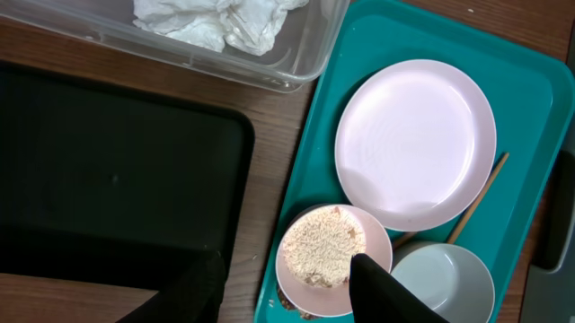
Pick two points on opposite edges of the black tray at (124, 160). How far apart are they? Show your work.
Actual span: about 20.4 cm
Opposite edges: (91, 281), (129, 89)
Span in the image = sqrt((129 - 91)^2 + (281 - 89)^2) = 196 px
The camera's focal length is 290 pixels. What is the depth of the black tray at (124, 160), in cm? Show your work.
Distance from the camera = focal length * actual span / span in the image = 290 * 20.4 / 196 = 30.2 cm
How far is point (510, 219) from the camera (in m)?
0.365
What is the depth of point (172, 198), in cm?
30.6
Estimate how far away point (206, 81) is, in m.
0.297
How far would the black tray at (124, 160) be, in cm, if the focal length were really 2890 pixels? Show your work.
Distance from the camera = focal length * actual span / span in the image = 2890 * 20.4 / 196 = 300.8 cm
